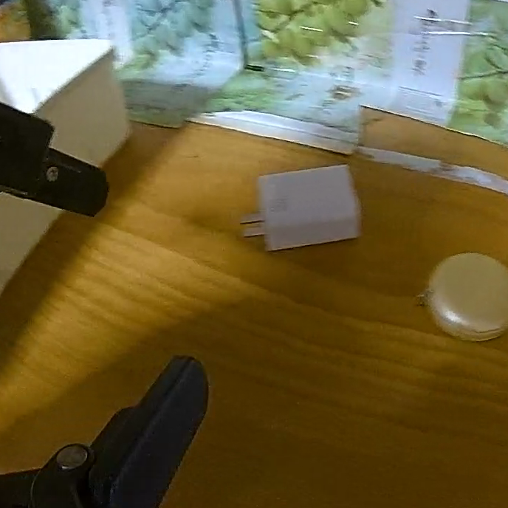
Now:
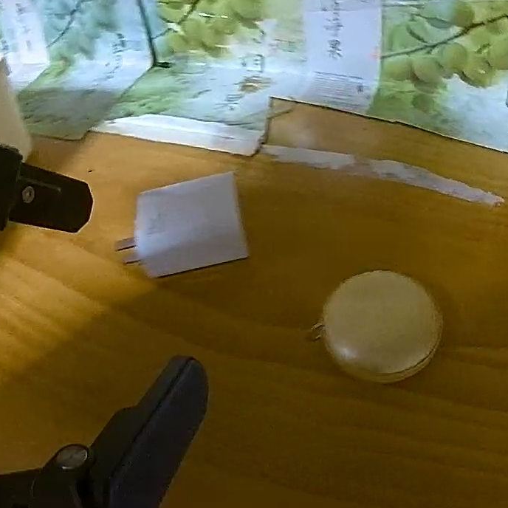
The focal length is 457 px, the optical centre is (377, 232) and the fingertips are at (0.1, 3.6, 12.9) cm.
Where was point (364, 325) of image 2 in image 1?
[461, 295]
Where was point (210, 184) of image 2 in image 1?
[327, 174]
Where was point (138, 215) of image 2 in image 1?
[260, 195]
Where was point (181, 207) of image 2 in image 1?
[301, 190]
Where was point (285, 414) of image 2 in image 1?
[394, 365]
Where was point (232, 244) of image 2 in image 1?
[346, 225]
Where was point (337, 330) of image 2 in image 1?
[440, 298]
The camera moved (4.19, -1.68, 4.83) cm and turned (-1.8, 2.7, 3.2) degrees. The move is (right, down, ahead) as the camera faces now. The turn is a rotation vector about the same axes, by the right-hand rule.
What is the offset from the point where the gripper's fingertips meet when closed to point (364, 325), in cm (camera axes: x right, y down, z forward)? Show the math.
Same point in image 1: (461, 295)
Lens distortion: small
With the camera's turn undone = (461, 295) rotated by (1.8, -2.7, -3.2) degrees = (442, 276)
Parallax in x = 442 - 364 = 78 px
Pixels from centre = 442 - 377 = 65 px
Depth = (focal length * move right - pixels from centre * move ahead) / parallax = (457 * 4.19 - 65 * 4.83) / 78 = (1914.83 - 313.95) / 78 = 1600.88 / 78 = 20.5 cm
Right of the camera = (x - centre x) * depth / focal length = (364 - 377) * 20.5 / 457 = -0.6 cm
Down from the camera = (y - centre y) * depth / focal length = (325 - 232) * 20.5 / 457 = 4.2 cm
From the fingertips = (right, down, depth) - fingertips = (-0.6, 4.2, 20.5) - (0.1, 3.6, 12.9) = (-0.7, 0.6, 7.6) cm
If I closed now, would that point be between the fingertips? no
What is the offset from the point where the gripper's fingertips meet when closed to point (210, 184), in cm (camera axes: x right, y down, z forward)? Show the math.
Same point in image 1: (327, 174)
Lens distortion: too large to triangulate
Depth by eye: about 22.9 cm
Right of the camera: about -8.8 cm
Down from the camera: about -2.5 cm
From the fingertips = (right, down, depth) - fingertips = (-8.8, -2.5, 22.9) - (0.1, 3.6, 12.9) = (-8.9, -6.1, 10.0) cm
If I closed now, would that point be between the fingertips? no
